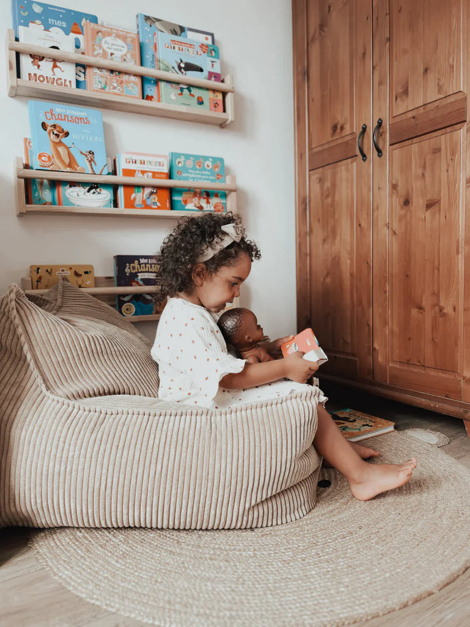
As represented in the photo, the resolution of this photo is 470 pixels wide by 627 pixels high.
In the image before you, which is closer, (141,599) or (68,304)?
(141,599)

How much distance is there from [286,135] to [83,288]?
1227 mm

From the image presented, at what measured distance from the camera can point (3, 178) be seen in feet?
5.14

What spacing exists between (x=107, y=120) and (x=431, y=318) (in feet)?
4.63

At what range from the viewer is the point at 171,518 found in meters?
0.94

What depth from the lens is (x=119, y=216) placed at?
1.78 m

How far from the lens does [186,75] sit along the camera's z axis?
182 centimetres

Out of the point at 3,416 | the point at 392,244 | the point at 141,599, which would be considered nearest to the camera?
the point at 141,599

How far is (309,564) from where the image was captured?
33.0 inches

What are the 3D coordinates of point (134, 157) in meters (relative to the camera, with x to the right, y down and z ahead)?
(-0.39, -0.60, 1.73)

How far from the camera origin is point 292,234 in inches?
87.3

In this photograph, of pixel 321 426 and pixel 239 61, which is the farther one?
pixel 239 61

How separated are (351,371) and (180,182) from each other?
1032 millimetres

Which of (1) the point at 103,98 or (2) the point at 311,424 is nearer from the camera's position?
(2) the point at 311,424

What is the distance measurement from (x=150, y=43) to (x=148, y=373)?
135 centimetres

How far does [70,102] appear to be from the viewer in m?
1.67

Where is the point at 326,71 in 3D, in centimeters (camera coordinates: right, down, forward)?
(39, -103, 190)

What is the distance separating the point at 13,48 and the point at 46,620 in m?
1.64

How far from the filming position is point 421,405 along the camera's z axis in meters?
1.54

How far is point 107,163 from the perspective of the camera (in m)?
1.71

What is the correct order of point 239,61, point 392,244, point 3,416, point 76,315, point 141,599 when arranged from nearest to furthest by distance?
point 141,599 → point 3,416 → point 76,315 → point 392,244 → point 239,61

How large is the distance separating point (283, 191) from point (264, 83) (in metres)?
0.50

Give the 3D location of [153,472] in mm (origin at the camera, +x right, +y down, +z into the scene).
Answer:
(-167, 324, 915)
